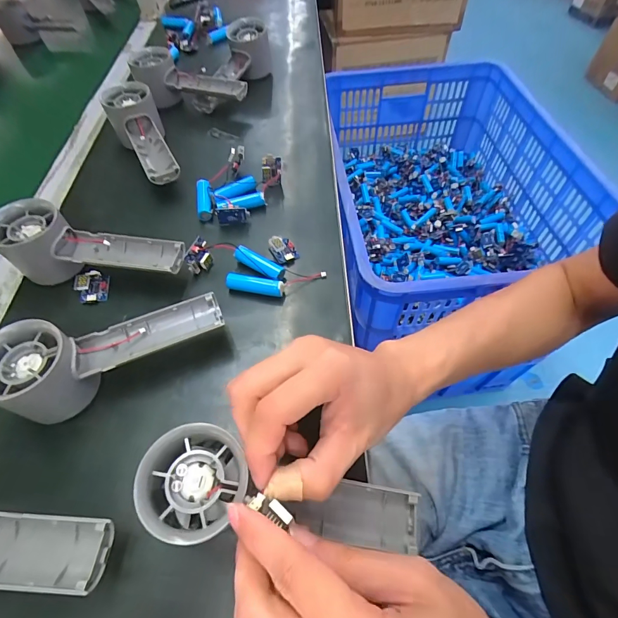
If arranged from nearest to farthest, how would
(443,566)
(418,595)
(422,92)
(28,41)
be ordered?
(418,595), (443,566), (28,41), (422,92)

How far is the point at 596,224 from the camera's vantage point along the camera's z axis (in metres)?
0.562

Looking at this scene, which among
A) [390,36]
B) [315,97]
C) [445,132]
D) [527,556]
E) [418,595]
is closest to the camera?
[418,595]

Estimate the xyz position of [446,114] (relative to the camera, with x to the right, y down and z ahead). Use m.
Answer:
(0.324, -0.458, 0.843)

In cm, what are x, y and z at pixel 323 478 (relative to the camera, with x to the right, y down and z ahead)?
(0.7, 8.5, 18.0)

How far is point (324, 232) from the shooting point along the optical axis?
0.409 m

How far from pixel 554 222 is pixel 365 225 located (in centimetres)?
33.9

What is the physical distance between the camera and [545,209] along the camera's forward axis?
660 mm

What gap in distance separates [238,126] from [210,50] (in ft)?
0.756

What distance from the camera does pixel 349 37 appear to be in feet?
4.223

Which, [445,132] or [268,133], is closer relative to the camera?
[268,133]

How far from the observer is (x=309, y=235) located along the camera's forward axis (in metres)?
0.404

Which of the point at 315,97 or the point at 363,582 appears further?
the point at 315,97

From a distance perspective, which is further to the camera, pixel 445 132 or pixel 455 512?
pixel 445 132

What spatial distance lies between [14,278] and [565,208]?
0.779m

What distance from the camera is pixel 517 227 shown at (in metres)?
0.722

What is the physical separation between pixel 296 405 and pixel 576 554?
10.95 inches

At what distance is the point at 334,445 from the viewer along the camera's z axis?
0.192 meters

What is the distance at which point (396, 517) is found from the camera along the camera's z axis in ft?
0.708

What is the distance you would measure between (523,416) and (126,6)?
43.44 inches

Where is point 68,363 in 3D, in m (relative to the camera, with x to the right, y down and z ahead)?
(-0.165, 0.037, 0.245)

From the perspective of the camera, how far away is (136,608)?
0.220m

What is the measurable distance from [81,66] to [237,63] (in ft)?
1.362
